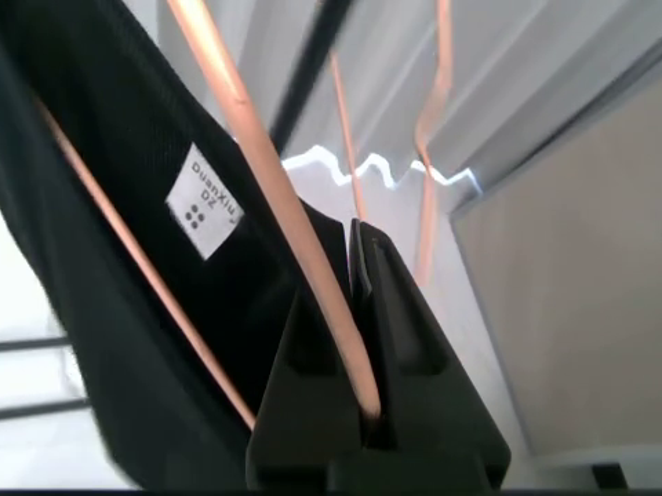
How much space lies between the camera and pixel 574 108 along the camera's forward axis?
1271mm

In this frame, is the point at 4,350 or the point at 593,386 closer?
the point at 4,350

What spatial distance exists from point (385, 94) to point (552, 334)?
0.810m

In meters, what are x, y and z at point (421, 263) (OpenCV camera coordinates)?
(0.290, 0.050, 1.467)

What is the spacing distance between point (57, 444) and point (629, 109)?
5.041ft

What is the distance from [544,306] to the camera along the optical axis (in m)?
1.300

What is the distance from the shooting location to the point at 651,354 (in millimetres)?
1062

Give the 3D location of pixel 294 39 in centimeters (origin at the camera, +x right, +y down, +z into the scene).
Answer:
(-8.4, -47.1, 99.3)

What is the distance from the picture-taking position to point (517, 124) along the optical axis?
128.6cm

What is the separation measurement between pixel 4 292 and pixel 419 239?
1181mm

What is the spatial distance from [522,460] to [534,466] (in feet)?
0.113

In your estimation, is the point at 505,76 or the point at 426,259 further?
the point at 426,259

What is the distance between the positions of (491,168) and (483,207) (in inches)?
5.07

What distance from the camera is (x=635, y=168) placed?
43.80 inches

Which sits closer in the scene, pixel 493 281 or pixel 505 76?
pixel 505 76

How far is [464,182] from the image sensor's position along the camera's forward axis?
1597mm

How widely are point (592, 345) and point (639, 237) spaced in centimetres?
29.7

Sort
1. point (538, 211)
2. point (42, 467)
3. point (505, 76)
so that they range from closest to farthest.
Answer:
point (42, 467) < point (505, 76) < point (538, 211)

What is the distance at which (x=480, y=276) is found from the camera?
1498 mm

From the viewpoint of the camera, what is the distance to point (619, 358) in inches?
44.12

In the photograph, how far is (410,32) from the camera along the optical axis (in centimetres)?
94.1

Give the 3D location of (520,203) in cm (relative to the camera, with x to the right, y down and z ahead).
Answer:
(58.1, -13.9, 139.5)

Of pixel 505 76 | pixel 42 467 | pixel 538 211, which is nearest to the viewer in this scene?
pixel 42 467
